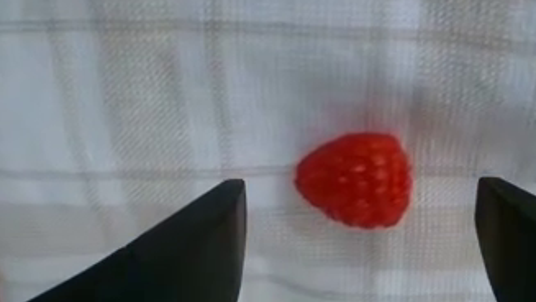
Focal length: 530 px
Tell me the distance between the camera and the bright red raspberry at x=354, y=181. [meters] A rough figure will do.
0.12 meters
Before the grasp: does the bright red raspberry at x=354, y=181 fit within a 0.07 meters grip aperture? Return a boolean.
True
